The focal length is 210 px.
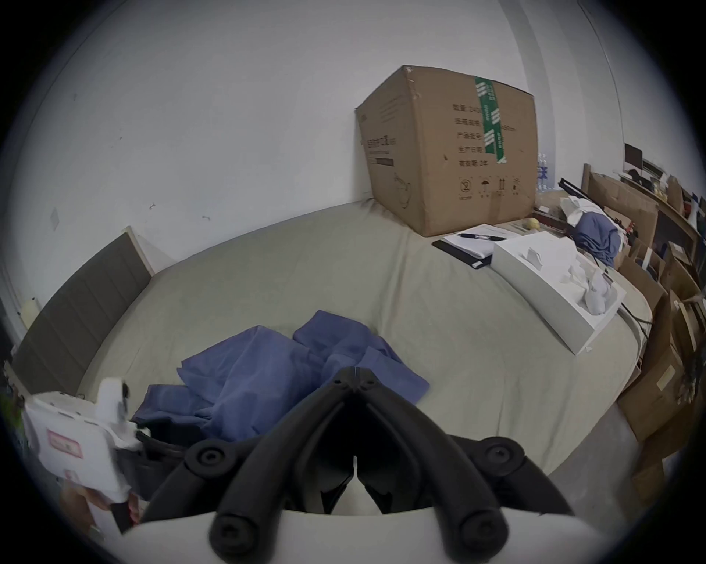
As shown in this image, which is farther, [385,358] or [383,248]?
[383,248]

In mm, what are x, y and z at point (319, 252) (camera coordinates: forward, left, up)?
(622, 99, 92)

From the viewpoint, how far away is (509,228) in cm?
55.7

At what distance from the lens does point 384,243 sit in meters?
0.591

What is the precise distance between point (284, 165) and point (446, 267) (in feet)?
2.989

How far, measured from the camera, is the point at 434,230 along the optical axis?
1.916 feet

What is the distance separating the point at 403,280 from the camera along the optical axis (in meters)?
0.436

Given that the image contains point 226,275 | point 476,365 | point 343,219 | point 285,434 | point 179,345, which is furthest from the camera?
point 343,219

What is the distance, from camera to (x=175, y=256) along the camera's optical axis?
100.6cm

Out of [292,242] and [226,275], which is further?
[292,242]

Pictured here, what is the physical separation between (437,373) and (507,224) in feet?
2.111

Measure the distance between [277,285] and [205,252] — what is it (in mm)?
761

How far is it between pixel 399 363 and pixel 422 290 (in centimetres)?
17.5

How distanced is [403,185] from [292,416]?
70.2cm

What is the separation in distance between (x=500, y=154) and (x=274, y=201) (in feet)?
3.348

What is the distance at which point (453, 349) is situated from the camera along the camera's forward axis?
281 mm

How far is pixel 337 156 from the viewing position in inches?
36.98

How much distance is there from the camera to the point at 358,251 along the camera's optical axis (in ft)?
1.908

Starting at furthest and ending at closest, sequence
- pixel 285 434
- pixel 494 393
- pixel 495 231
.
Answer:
pixel 495 231 > pixel 494 393 > pixel 285 434

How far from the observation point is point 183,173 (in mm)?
777

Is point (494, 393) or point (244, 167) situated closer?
point (494, 393)

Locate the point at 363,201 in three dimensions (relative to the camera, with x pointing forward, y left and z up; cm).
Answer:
(104.2, -5.9, 42.7)

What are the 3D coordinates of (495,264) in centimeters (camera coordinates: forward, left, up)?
(39.3, -31.7, 4.0)
